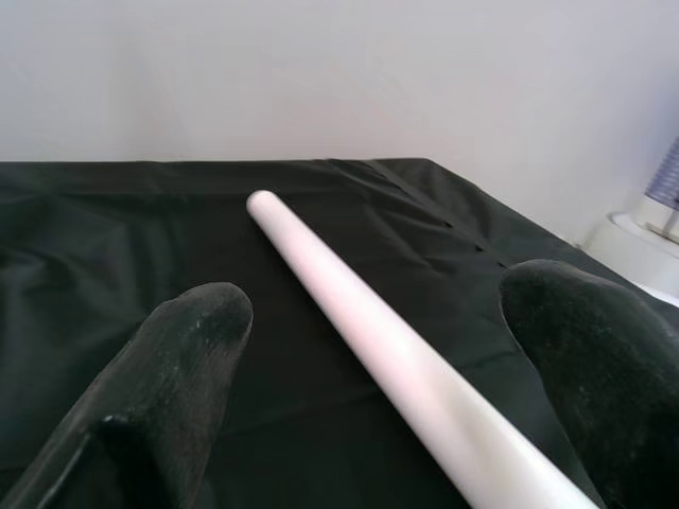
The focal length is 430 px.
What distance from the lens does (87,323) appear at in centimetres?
21.1

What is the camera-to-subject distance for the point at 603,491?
0.067 m

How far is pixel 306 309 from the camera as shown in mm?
248

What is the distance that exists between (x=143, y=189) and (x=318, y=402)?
0.281 m

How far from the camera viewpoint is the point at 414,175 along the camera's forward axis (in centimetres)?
55.6

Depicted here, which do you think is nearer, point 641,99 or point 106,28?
point 106,28

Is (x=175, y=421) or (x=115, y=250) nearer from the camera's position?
(x=175, y=421)

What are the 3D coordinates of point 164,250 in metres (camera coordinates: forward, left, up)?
(0.287, 0.121, -0.002)

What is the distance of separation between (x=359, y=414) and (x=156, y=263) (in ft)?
0.542

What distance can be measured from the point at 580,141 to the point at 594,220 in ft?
0.664

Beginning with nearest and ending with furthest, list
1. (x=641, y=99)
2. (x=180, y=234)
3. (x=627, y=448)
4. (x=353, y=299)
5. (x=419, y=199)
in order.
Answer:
(x=627, y=448), (x=353, y=299), (x=180, y=234), (x=419, y=199), (x=641, y=99)

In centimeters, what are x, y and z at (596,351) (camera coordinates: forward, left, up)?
(6.9, -4.1, -1.7)

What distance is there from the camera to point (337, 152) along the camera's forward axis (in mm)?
539

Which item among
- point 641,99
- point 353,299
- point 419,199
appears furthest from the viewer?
point 641,99

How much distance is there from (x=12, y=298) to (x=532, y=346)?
0.251 meters

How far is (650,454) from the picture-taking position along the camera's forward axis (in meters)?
0.058

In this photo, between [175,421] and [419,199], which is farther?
[419,199]

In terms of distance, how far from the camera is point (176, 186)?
1.308 ft

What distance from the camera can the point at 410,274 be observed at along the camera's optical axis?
31.5 cm

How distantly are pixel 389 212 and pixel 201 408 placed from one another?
36.1cm

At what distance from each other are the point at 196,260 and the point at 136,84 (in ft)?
0.754

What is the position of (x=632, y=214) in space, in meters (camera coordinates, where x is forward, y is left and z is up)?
(0.946, -0.638, 0.071)

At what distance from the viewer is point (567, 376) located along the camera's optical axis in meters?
0.076
